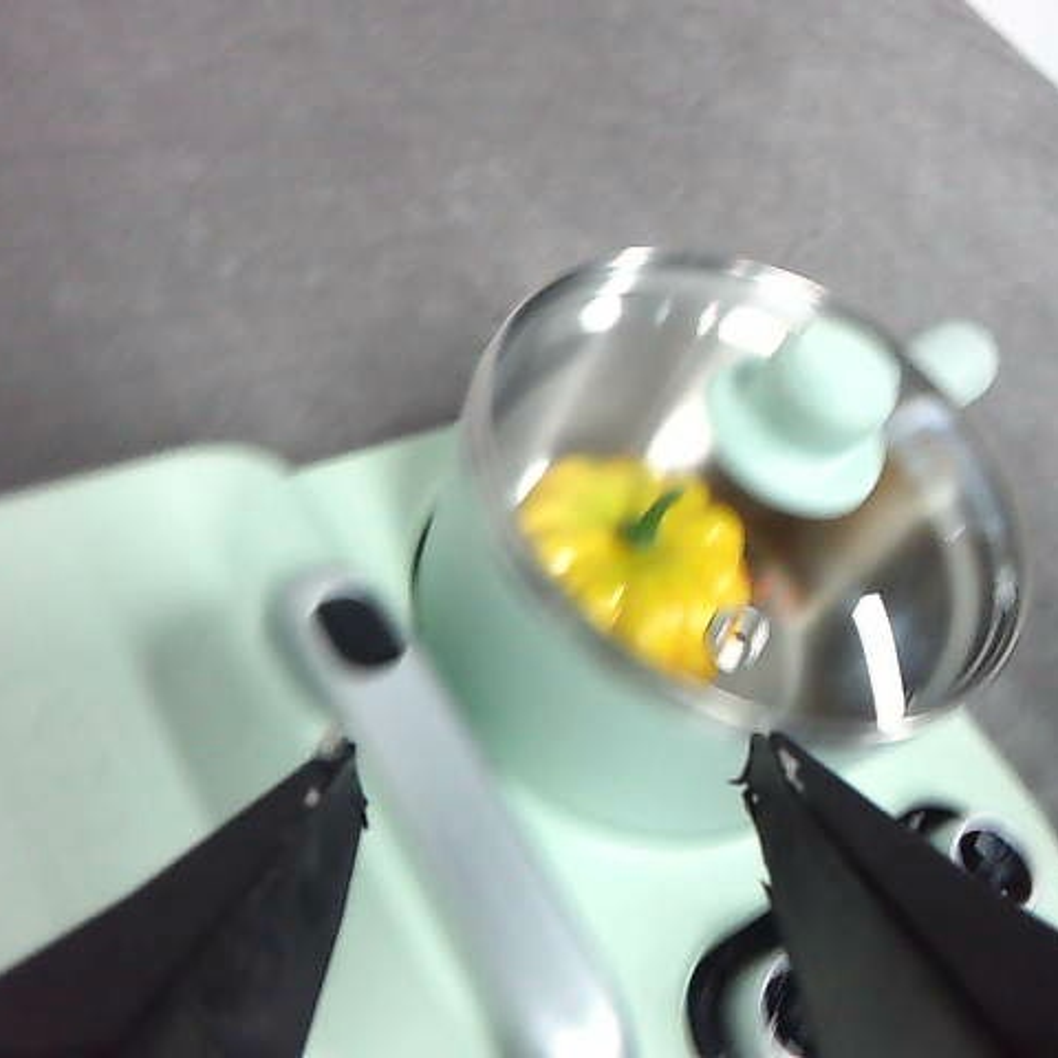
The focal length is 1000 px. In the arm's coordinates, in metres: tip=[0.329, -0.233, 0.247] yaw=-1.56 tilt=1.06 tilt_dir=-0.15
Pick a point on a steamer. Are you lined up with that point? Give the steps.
Steamer: pixel (554, 768)
Going straight down, the gripper lands at: (405, 1022)
Gap right in the picture ≈ 0.036 m
Gap up in the picture ≈ 0.068 m
Picture right, in the arm's axes = (cos(yaw), sin(yaw)) = (cos(-1.56), sin(-1.56)) = (0.011, -1.000)
Picture up, in the arm's axes = (-sin(yaw), cos(yaw)) = (1.000, 0.011)
Move = gap right · picture right + gap up · picture up = 0.036 · (0.011, -1.000) + 0.068 · (1.000, 0.011) = (0.068, -0.035) m
New position = tip + move = (0.329, -0.233) + (0.068, -0.035) = (0.397, -0.268) m
Distance to move = √(0.068² + (-0.035)²) = 0.076 m
Lined up (within 0.02 m)? 0.076 ≥ 0.02, so no
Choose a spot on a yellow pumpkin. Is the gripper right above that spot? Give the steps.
Yellow pumpkin: pixel (635, 554)
Going straight down, the gripper lands at: (405, 1022)
Gap right in the picture ≈ 0.051 m
Gap up in the picture ≈ 0.122 m
Picture right, in the arm's axes = (cos(yaw), sin(yaw)) = (cos(-1.56), sin(-1.56)) = (0.011, -1.000)
Picture up, in the arm's axes = (-sin(yaw), cos(yaw)) = (1.000, 0.011)
Move = gap right · picture right + gap up · picture up = 0.051 · (0.011, -1.000) + 0.122 · (1.000, 0.011) = (0.123, -0.050) m
New position = tip + move = (0.329, -0.233) + (0.123, -0.050) = (0.452, -0.283) m
Distance to move = √(0.123² + (-0.050)²) = 0.133 m
Lined up (within 0.02 m)? 0.133 ≥ 0.02, so no
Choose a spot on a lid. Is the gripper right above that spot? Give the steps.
Lid: pixel (873, 598)
Going straight down, the gripper lands at: (405, 1022)
Gap right in the picture ≈ 0.133 m
Gap up in the picture ≈ 0.128 m
Picture right, in the arm's axes = (cos(yaw), sin(yaw)) = (cos(-1.56), sin(-1.56)) = (0.011, -1.000)
Picture up, in the arm's axes = (-sin(yaw), cos(yaw)) = (1.000, 0.011)
Move = gap right · picture right + gap up · picture up = 0.133 · (0.011, -1.000) + 0.128 · (1.000, 0.011) = (0.129, -0.132) m
New position = tip + move = (0.329, -0.233) + (0.129, -0.132) = (0.458, -0.365) m
Distance to move = √(0.129² + (-0.132)²) = 0.185 m
Lined up (within 0.02 m)? 0.185 ≥ 0.02, so no
